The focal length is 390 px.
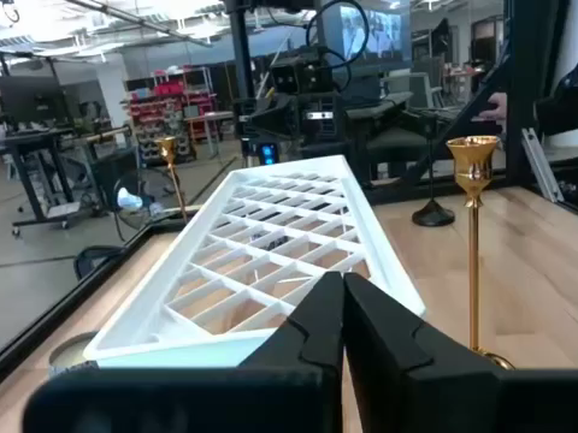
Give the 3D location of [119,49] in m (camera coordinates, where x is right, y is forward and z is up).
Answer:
(-1.779, 4.185, 1.759)

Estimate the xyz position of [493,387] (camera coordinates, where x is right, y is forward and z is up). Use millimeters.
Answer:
(19, 35, -16)

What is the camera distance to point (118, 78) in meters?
4.256

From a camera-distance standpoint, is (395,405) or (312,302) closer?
(395,405)

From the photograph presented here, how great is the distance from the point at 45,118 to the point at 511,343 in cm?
403.9

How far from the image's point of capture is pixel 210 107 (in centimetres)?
430.6

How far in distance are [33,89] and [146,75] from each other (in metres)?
1.183

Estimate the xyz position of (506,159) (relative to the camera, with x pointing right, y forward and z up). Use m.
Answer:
(0.445, 0.775, 0.117)

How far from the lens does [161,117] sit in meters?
4.206

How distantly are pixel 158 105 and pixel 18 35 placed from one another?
147.2 centimetres

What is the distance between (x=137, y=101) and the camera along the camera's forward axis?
163.96 inches

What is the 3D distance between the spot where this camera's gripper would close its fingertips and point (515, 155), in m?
0.806

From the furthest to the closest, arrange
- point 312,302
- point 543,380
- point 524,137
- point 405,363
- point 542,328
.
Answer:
point 524,137 > point 542,328 > point 312,302 > point 405,363 > point 543,380

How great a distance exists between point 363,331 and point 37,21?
5.041 meters

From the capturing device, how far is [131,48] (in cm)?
419.5

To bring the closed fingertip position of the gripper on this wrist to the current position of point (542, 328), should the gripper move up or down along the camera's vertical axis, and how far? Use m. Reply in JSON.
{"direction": "down", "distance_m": 0.098}

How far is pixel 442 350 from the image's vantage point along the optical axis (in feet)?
0.203

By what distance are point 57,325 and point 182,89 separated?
3.984m

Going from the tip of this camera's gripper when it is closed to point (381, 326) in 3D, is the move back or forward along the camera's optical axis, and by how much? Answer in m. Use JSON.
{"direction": "back", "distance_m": 0.037}

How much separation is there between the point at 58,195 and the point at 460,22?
414.4 centimetres

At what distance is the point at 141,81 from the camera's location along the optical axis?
165.90 inches

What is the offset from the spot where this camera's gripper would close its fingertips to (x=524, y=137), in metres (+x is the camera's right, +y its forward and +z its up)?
(0.448, 0.634, 0.176)

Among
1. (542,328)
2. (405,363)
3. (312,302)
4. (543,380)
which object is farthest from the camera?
(542,328)

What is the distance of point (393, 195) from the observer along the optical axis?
81.4 centimetres

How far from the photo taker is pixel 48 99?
11.558ft

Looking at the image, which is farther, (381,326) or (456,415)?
(381,326)
